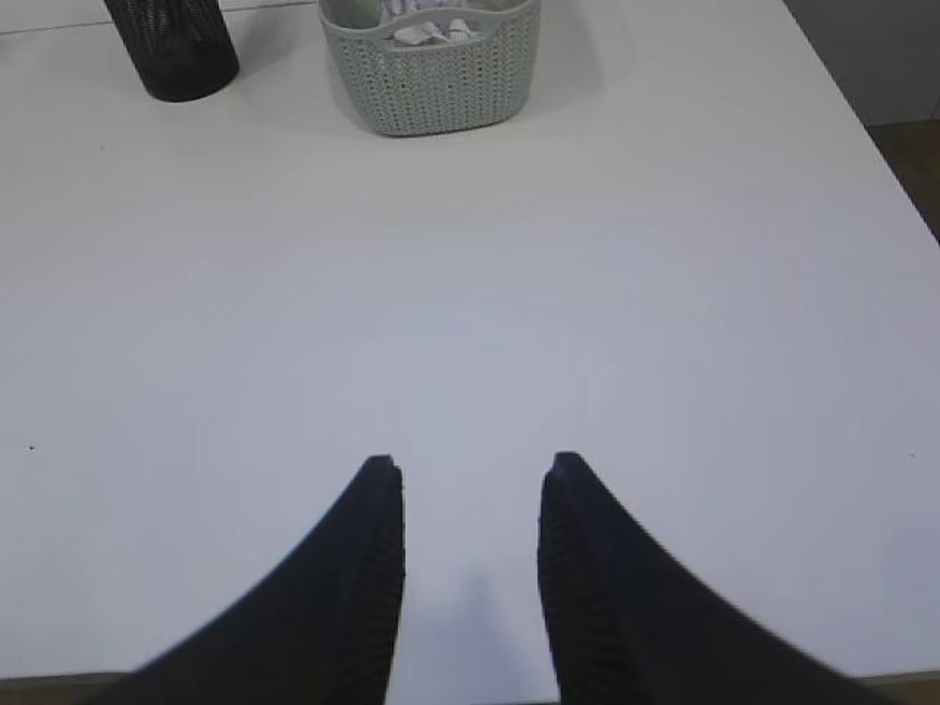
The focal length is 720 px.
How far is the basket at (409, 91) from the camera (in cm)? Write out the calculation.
True size ≈ 13.1 cm
Edge pixels: (338, 68), (532, 68)
Size in the image = 532 - 338 = 194 px
Depth = focal length × true size / size in the image = 720 × 13.1 / 194 = 48.6 cm
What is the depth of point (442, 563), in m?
0.328
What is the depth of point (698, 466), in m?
0.347
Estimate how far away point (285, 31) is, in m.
0.613
